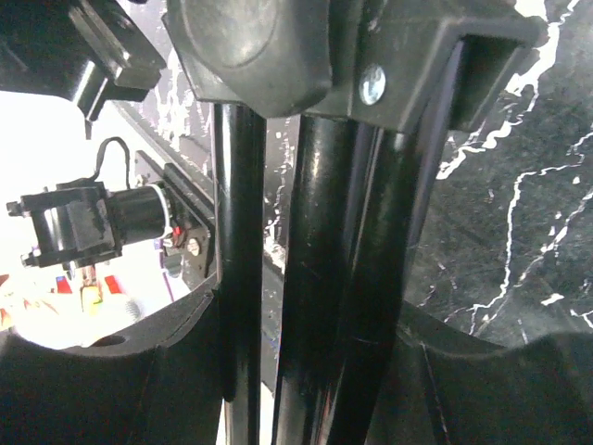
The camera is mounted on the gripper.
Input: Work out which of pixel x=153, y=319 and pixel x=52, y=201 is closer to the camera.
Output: Pixel x=153, y=319
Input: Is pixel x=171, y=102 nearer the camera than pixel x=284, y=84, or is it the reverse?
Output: Pixel x=284, y=84
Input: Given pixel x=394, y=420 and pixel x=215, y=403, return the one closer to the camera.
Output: Pixel x=394, y=420
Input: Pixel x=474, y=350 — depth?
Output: 6.4 centimetres
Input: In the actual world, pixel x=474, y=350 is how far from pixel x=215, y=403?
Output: 7.0 centimetres
